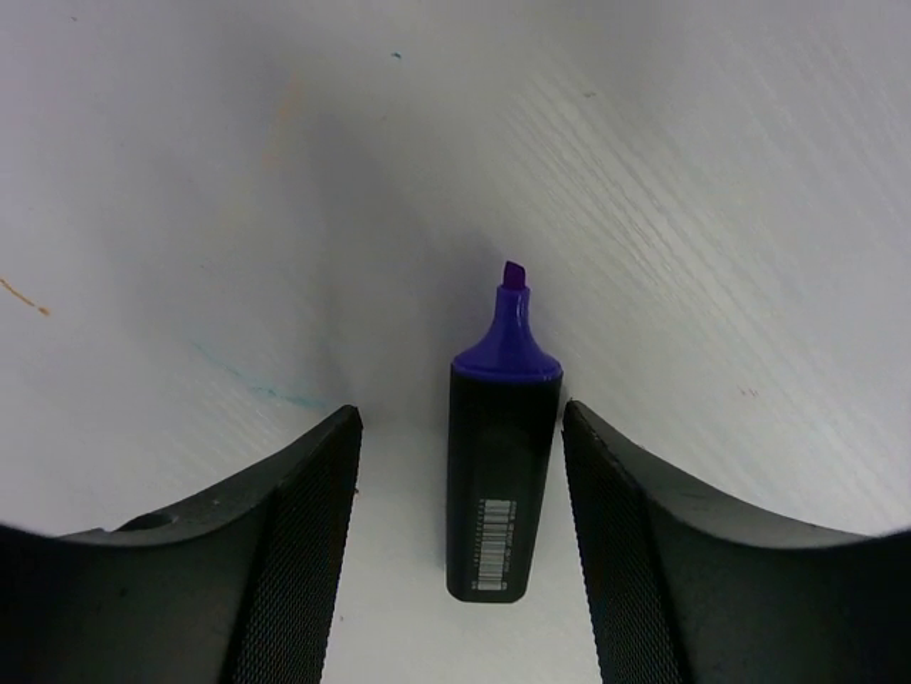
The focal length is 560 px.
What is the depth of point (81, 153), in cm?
12.7
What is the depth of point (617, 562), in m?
0.096
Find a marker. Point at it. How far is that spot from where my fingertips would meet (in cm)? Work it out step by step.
Where the fingertips would meet: at (457, 414), depth ~ 14.9 cm
Marker: at (504, 381), depth ~ 13.1 cm
Forward = object depth - fingertip depth = 13.1 - 14.9 = -1.8 cm
Right of the fingertips ~ 1.1 cm
Down from the fingertips ~ -1.0 cm
Distance = sqrt(forward**2 + right**2 + down**2) = sqrt((-1.8)**2 + 1.1**2 + (-1.0)**2) = 2.3 cm
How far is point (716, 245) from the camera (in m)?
0.136
